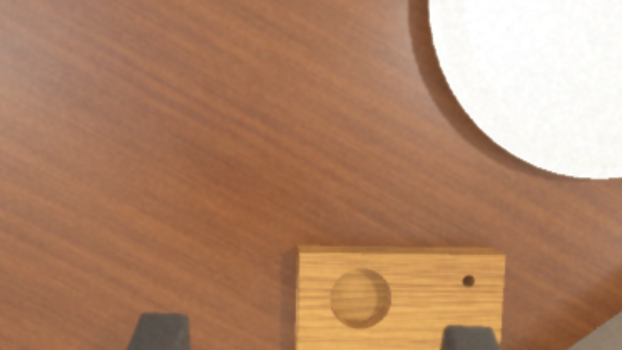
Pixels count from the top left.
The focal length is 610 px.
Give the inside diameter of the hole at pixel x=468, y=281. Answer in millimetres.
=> 5
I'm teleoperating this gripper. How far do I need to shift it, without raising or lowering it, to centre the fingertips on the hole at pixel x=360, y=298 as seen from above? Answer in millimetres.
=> 41
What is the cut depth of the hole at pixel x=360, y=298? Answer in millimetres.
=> 8
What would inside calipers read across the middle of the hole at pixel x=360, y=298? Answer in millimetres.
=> 23
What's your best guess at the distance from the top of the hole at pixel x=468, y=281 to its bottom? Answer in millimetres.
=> 8
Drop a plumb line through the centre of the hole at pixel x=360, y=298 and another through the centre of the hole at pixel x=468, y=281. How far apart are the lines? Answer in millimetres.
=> 40
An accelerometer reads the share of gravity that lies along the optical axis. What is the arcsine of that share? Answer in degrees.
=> 82
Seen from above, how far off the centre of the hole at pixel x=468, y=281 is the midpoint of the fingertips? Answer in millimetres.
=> 72
